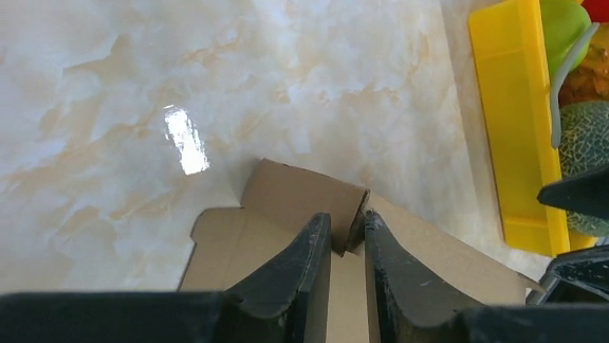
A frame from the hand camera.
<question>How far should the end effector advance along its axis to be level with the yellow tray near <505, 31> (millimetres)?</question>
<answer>The yellow tray near <505, 31>: 209 millimetres.</answer>
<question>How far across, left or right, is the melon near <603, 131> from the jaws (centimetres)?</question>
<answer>For the melon near <603, 131>: 20.2 centimetres right.</answer>
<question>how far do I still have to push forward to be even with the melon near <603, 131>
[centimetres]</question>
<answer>Looks like 15.2 centimetres.</answer>
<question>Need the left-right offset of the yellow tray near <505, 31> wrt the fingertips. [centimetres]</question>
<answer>Around 12.3 centimetres right.</answer>
